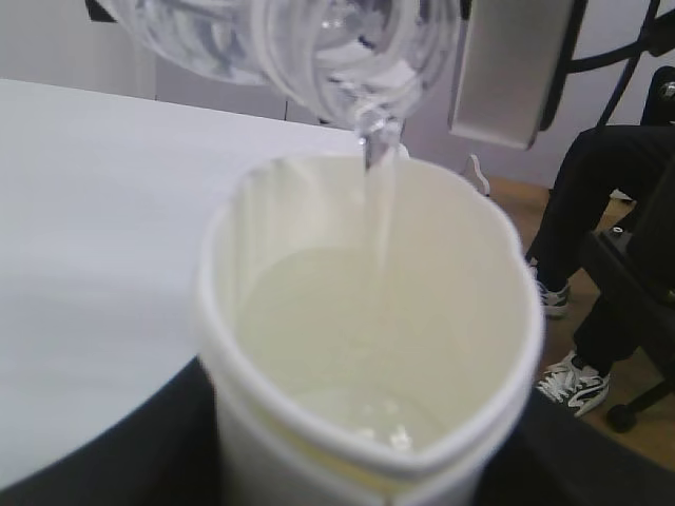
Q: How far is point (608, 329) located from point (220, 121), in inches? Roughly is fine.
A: Around 36in.
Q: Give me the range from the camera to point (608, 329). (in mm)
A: The depth is 1051mm.
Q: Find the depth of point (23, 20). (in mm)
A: About 872mm.
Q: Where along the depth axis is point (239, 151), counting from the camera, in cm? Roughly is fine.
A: Roughly 46cm from the viewpoint.
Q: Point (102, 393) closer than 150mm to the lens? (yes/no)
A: no
